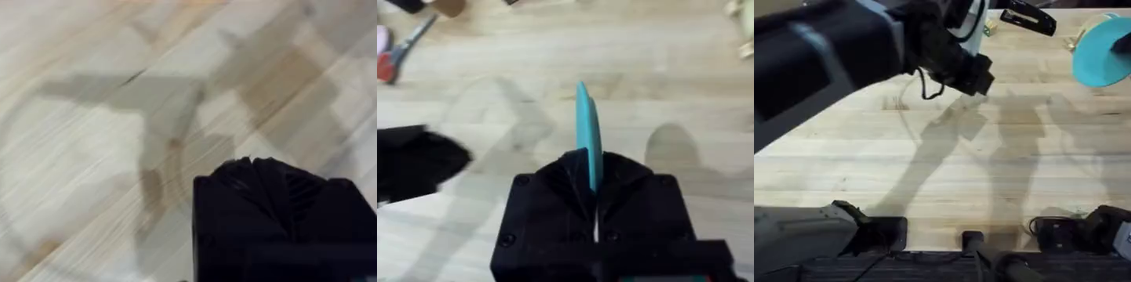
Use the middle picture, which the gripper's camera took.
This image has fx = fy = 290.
Question: So how far away from us is the dish rack near (x=753, y=47) in this picture?
Answer: Around 14.5 inches.

Question: So how far away from us is point (x=736, y=133) in this picture?
Answer: Around 14.5 inches.

Question: So how far away from us is point (x=733, y=166) in this picture?
Answer: Around 14.4 inches.

Question: So how far away from us is point (x=404, y=267) in this picture?
Answer: Around 23.0 inches.

Question: So how far away from us is point (x=398, y=254) in this picture?
Answer: Around 23.5 inches.

Question: So how far away from us is point (x=726, y=131) in this picture?
Answer: Around 14.8 inches.

Question: How much distance separates the camera from point (x=383, y=174)?
Answer: About 11.9 inches from the camera.

